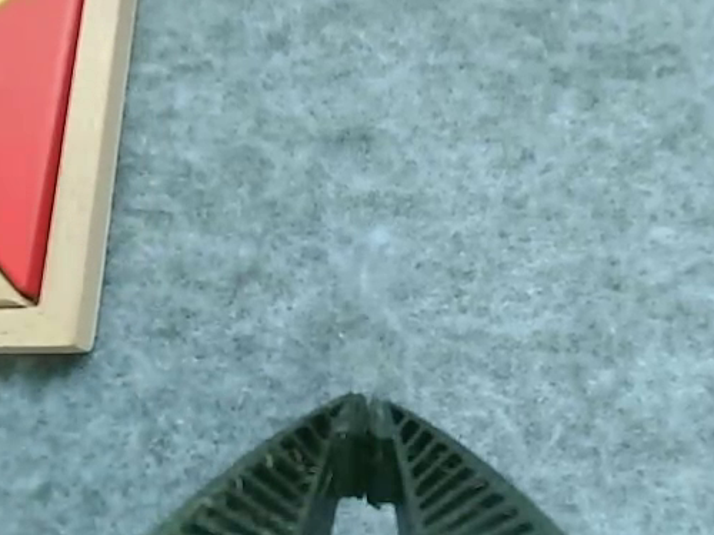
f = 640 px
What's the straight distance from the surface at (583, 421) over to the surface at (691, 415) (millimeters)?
24mm.
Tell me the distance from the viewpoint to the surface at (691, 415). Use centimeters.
13.9cm.
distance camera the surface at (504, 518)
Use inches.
3.5in.
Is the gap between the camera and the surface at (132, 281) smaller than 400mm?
Yep.
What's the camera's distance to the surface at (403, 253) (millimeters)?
156mm.
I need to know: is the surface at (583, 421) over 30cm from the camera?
Nope.
